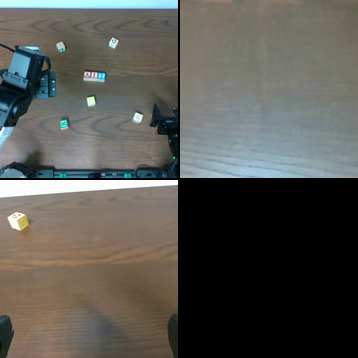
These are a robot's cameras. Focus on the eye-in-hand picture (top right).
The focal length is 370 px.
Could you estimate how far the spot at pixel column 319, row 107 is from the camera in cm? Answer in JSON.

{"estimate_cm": 37.0}

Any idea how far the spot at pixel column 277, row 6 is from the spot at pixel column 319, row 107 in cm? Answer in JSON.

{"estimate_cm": 11.4}

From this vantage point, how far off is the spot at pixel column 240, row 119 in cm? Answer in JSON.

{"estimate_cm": 38.3}

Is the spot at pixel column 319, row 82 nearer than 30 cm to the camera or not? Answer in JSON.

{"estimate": false}

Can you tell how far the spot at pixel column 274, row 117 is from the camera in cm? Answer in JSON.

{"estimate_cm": 37.8}

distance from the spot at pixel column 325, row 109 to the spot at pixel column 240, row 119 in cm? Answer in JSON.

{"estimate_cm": 8.7}

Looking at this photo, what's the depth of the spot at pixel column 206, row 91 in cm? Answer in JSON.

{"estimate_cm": 39.1}

